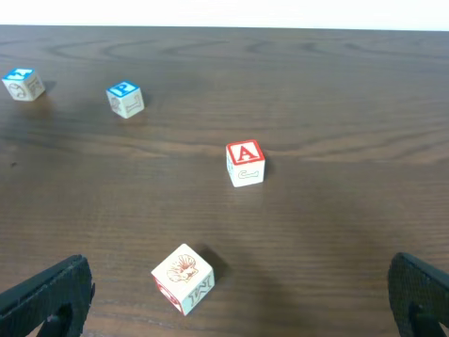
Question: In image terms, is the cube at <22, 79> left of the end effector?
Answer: Yes.

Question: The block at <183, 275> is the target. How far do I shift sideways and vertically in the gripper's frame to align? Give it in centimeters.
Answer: 3.5 centimeters to the left, then 7.9 centimeters down.

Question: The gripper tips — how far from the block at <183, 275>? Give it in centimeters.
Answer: 11.9 centimeters.

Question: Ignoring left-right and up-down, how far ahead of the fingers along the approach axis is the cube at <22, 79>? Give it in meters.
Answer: 0.315 meters.

